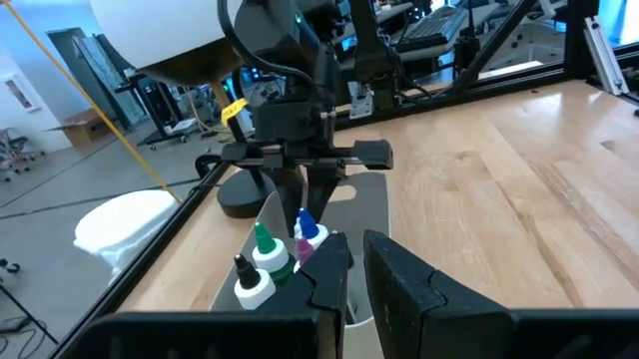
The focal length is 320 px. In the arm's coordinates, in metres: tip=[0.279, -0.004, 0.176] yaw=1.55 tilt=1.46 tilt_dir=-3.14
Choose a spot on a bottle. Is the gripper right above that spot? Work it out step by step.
Bottle: pixel (254, 288)
Spot straight below the gripper: below the picture
Error right in the picture: about -0.084 m
Error up in the picture: about 0.084 m
Picture right, in the arm's axes = (cos(yaw), sin(yaw)) = (cos(1.55), sin(1.55)) = (0.021, 1.000)
Picture up, in the arm's axes = (-sin(yaw), cos(yaw)) = (-1.000, 0.021)
Move = error right * picture right + error up * picture up = -0.084 * (0.021, 1.000) + 0.084 * (-1.000, 0.021) = (-0.086, -0.082) m
Target = tip + move = (0.279, -0.004) + (-0.086, -0.082) = (0.193, -0.086) m
Length of the move = sqrt((-0.086)^2 + (-0.082)^2) = 0.119 m
Lined up (within 0.02 m)? 0.119 >= 0.02, so no
